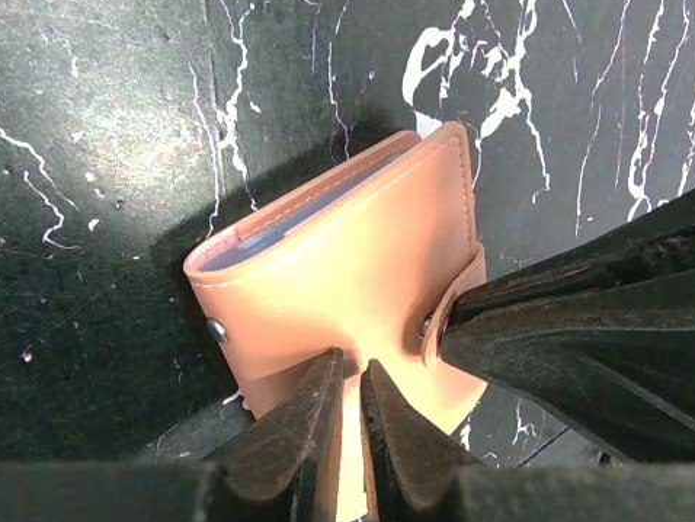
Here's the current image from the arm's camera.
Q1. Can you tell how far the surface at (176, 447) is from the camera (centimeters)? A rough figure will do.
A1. The surface at (176, 447) sits about 14 cm away.

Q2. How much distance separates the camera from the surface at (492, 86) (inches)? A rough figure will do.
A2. Roughly 7 in from the viewpoint.

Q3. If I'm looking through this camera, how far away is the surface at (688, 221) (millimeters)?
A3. Roughly 120 mm from the viewpoint.

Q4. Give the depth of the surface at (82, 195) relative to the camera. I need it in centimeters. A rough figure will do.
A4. Depth: 11 cm.

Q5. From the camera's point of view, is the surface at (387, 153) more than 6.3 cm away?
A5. yes

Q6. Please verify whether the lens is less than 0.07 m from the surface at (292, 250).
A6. no

